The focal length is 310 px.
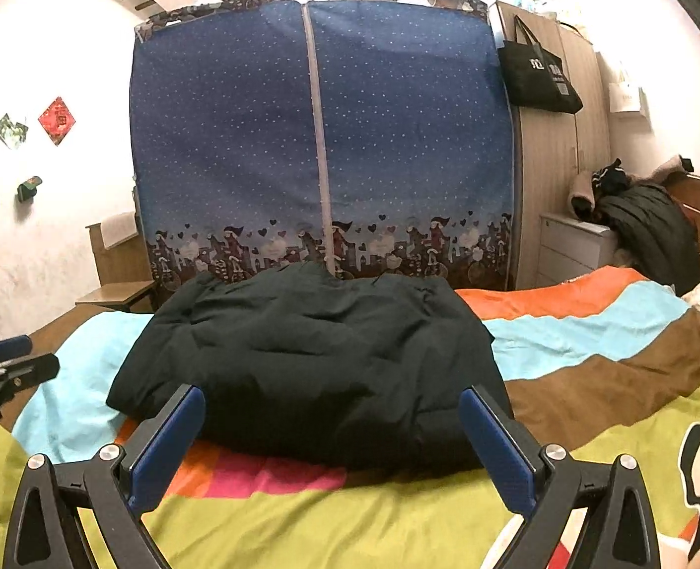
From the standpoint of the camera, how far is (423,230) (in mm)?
1064

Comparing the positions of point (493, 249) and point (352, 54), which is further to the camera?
point (493, 249)

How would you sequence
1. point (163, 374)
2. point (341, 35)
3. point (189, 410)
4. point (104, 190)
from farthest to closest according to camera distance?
point (104, 190) → point (341, 35) → point (163, 374) → point (189, 410)

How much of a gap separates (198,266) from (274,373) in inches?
37.65

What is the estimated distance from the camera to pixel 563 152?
1064 mm

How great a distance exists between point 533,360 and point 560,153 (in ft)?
3.852

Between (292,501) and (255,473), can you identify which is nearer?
(292,501)

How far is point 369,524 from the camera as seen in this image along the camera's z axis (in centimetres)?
22.3

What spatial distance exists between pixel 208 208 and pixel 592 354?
119.1 centimetres

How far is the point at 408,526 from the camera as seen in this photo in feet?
0.719

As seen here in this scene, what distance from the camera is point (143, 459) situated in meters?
0.060

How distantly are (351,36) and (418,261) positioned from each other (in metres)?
0.890

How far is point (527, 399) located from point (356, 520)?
29.1 centimetres

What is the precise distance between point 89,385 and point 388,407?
44.3cm

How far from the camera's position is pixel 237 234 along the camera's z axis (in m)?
1.027

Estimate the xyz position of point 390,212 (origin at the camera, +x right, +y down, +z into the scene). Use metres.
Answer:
(0.142, -0.248, 1.028)

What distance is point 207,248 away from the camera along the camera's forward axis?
3.462 ft

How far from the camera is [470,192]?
3.484ft

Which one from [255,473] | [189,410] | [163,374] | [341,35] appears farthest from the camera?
[341,35]

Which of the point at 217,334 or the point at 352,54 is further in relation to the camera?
the point at 352,54

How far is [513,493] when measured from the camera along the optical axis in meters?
0.063

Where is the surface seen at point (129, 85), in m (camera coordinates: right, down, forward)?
(-0.892, -0.849, 0.806)

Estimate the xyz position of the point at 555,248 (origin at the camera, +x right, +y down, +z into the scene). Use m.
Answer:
(0.885, -0.165, 1.089)
